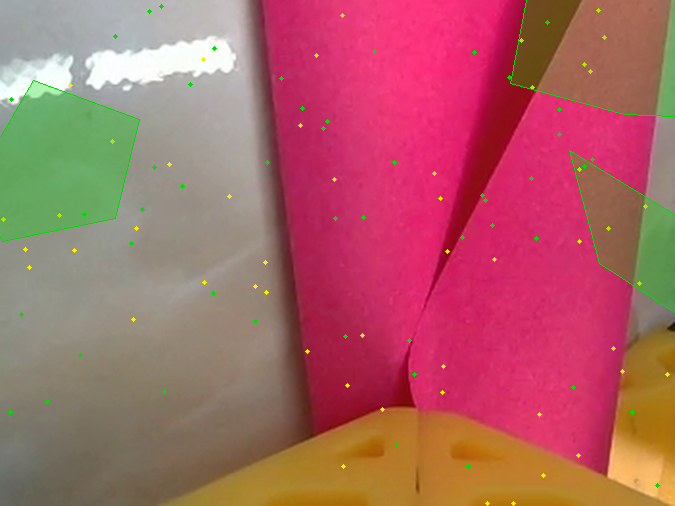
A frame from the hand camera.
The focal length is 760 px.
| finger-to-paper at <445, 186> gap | 3 cm. |
